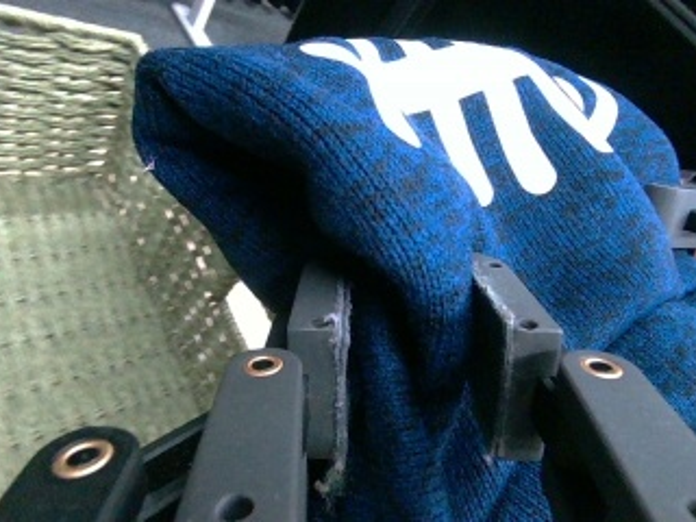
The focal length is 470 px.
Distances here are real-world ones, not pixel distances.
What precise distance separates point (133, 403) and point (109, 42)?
7.78 inches

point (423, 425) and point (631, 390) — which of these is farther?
point (423, 425)

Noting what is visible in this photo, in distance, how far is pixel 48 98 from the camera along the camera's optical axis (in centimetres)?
26.8

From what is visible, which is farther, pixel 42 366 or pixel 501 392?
pixel 42 366

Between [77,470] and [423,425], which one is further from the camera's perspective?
[423,425]

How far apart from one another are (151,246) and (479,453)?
25.6 cm

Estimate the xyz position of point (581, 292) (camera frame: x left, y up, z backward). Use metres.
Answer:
(-0.070, -0.009, -0.139)

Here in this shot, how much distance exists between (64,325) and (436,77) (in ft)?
0.779

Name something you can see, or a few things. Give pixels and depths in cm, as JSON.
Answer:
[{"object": "basket", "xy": [18, 270], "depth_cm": 27.0}, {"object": "hat", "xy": [444, 205], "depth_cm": 9.1}]

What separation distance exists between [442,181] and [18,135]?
0.286m

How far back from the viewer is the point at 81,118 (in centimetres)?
28.8

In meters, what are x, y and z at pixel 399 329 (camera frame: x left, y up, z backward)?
(-0.010, -0.013, -0.092)

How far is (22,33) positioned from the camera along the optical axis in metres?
0.235

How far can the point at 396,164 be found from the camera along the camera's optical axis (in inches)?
3.50

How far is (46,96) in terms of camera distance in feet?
0.877

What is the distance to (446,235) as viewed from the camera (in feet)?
0.290

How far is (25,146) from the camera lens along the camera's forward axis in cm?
28.7

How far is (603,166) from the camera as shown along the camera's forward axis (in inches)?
6.01
